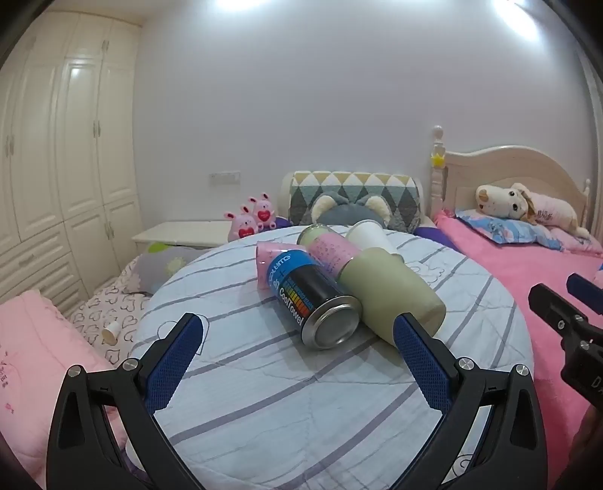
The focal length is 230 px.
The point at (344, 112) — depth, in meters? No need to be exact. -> 1.09 meters.
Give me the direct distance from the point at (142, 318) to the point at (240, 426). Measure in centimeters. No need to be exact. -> 20 centimeters.
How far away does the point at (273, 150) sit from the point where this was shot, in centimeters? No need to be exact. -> 128 centimeters.
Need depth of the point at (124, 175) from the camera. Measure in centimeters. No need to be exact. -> 146 centimeters.
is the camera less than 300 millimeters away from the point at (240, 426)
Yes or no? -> Yes.
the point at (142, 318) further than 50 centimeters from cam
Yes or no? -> No.
